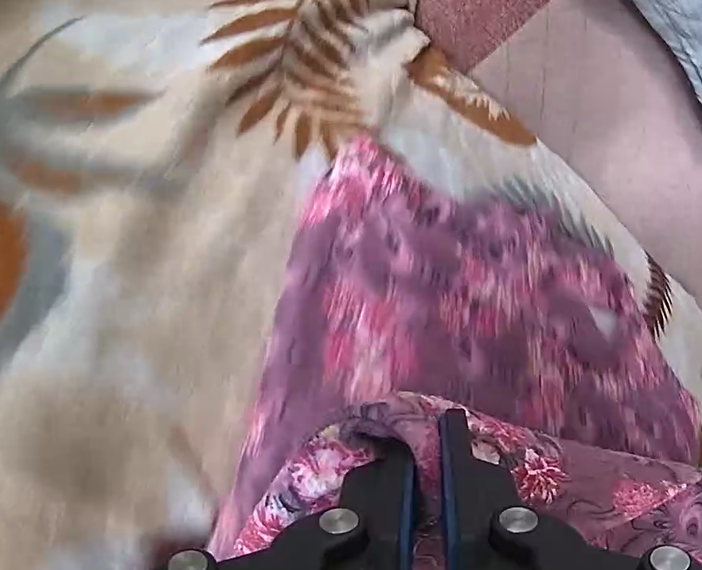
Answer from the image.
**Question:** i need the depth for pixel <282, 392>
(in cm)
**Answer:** 19.2 cm

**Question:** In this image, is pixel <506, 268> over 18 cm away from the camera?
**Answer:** Yes

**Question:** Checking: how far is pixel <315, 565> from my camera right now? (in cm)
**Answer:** 6.7 cm

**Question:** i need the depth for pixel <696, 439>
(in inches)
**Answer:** 14.9 in

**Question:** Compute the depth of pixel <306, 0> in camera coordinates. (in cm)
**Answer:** 24.9 cm

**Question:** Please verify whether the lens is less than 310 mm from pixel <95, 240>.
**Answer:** Yes

